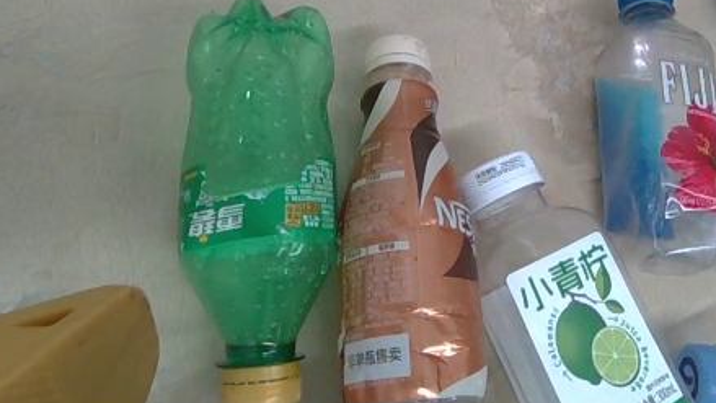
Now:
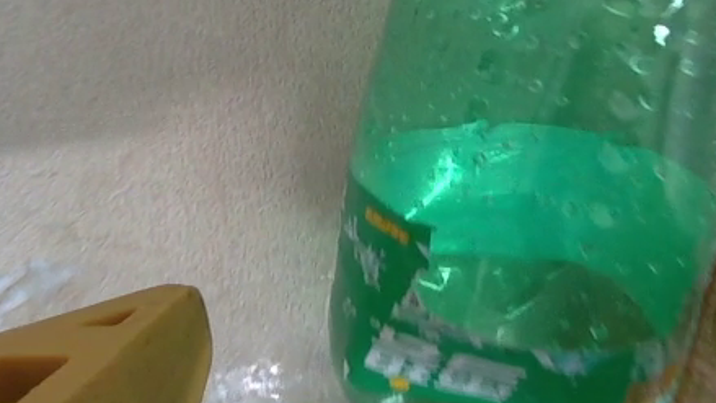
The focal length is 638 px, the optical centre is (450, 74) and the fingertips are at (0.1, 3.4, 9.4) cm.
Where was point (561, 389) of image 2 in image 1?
[258, 206]
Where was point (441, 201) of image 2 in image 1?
[207, 153]
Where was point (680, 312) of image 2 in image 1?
[302, 176]
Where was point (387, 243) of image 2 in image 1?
[191, 181]
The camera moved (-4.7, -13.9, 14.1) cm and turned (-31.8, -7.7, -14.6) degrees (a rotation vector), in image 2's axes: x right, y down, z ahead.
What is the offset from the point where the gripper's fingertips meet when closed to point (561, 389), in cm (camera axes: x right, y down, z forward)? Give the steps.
Same point in image 1: (258, 206)
Lens distortion: small
With the camera's turn undone = (258, 206) rotated by (31.8, 7.7, 14.6) degrees = (360, -200)
Disparity in y = -200 − 389 = -589 px
Pixels from centre = -200 − 74 = -274 px
Depth = (focal length × move down − pixels from centre × move ahead) / disparity = (638 × (-13.9) − (-274) × 14.1) / (-589) = (-8868.2 − (-3863.4)) / (-589) = -5004.8 / (-589) = 8.5 cm
Right of the camera = (x − centre x) × depth / focal length = (561 − 450) × 8.5 / 638 = 1.5 cm
Down from the camera = (y − centre y) × depth / focal length = (389 − 74) × 8.5 / 638 = 4.2 cm
Offset = (right, down, depth) − fingertips = (1.5, 4.2, 8.5) − (0.1, 3.4, 9.4) = (1.4, 0.8, -0.9) cm
Between the fingers? yes
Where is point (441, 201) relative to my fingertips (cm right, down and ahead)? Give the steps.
Same point in image 1: (207, 153)
Lens distortion: small
With the camera's turn undone = (207, 153) rotated by (31.8, 7.7, 14.6) degrees = (315, -273)
Disparity in y = -273 − 201 = -474 px
Pixels from centre = -273 − 74 = -347 px
Depth = (focal length × move down − pixels from centre × move ahead) / disparity = (638 × (-13.9) − (-347) × 14.1) / (-474) = (-8868.2 − (-4892.7)) / (-474) = -3975.5 / (-474) = 8.4 cm
Right of the camera = (x − centre x) × depth / focal length = (441 − 450) × 8.4 / 638 = -0.1 cm
Down from the camera = (y − centre y) × depth / focal length = (201 − 74) × 8.4 / 638 = 1.7 cm
Offset = (right, down, depth) − fingertips = (-0.1, 1.7, 8.4) − (0.1, 3.4, 9.4) = (-0.2, -1.7, -1.0) cm
Between the fingers? no
